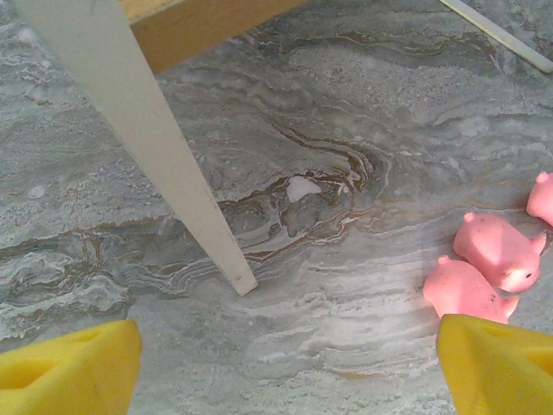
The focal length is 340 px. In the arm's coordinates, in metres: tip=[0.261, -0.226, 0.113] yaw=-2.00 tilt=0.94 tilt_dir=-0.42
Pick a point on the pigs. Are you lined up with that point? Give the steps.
Pigs: pixel (497, 250)
Where the gripper would land if lowered straight down: (287, 361)
Error right in the image ≈ 0.110 m
Error up in the image ≈ 0.051 m
Image right, in the arm's axes = (cos(yaw), sin(yaw)) = (cos(-2.00), sin(-2.00)) = (-0.416, -0.909)
Image up, in the arm's axes = (-sin(yaw), cos(yaw)) = (0.909, -0.416)
Move = error right × image right + error up × image up = 0.110 × (-0.416, -0.909) + 0.051 × (0.909, -0.416) = (0.001, -0.121) m
Target = tip + move = (0.261, -0.226) + (0.001, -0.121) = (0.262, -0.347) m
Length of the move = √(0.001² + (-0.121)²) = 0.121 m
Lined up (within 0.02 m)? 0.121 ≥ 0.02, so no
